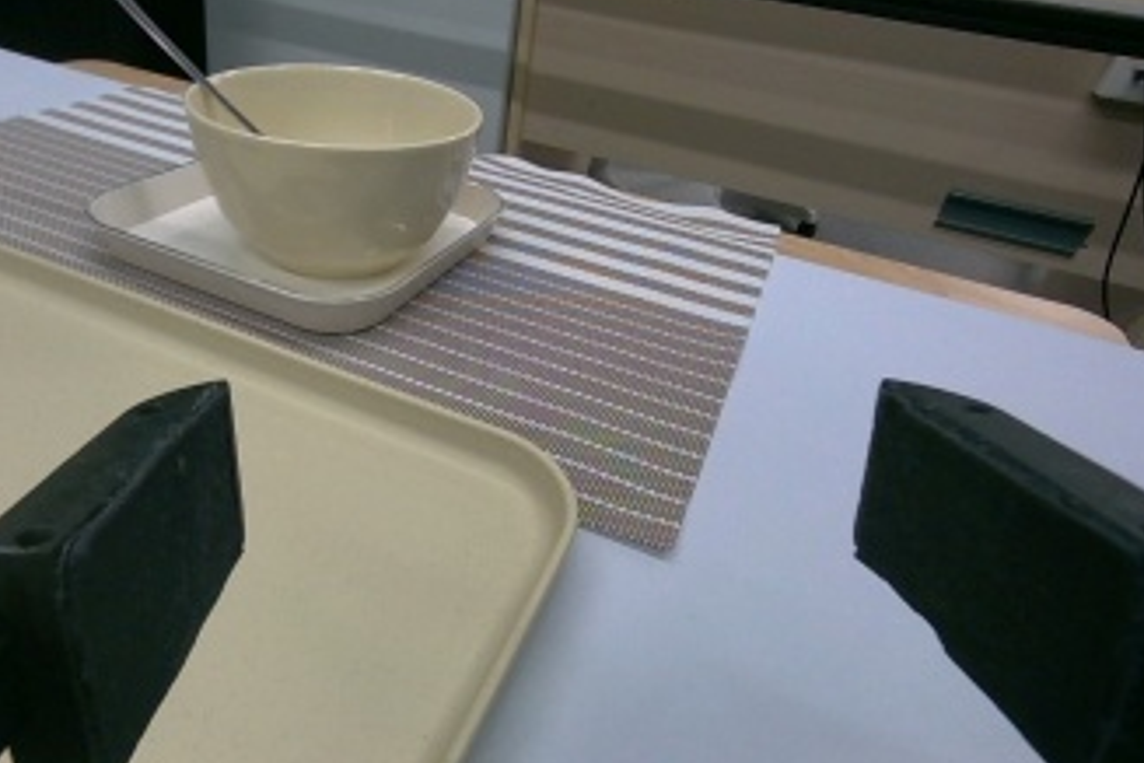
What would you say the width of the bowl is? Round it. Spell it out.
Ten centimetres
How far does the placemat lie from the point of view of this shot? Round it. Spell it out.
Thirty-one centimetres
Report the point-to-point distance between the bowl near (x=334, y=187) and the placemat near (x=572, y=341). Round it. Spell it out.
Eleven centimetres
